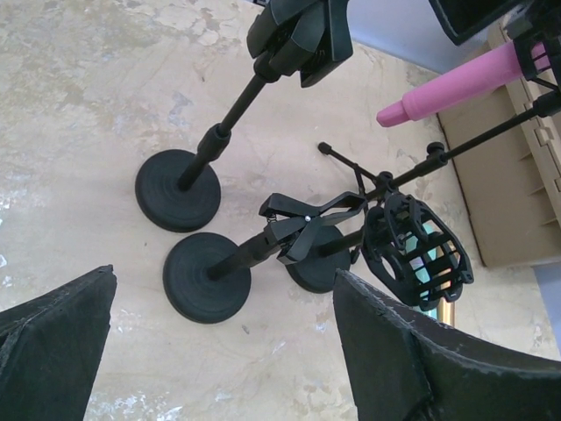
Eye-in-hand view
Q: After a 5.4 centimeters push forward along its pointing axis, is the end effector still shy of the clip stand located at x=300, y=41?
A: Yep.
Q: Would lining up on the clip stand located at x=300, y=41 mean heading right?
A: Yep.
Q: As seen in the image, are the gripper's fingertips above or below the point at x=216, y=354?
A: Above.
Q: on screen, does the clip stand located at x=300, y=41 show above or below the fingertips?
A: Above.
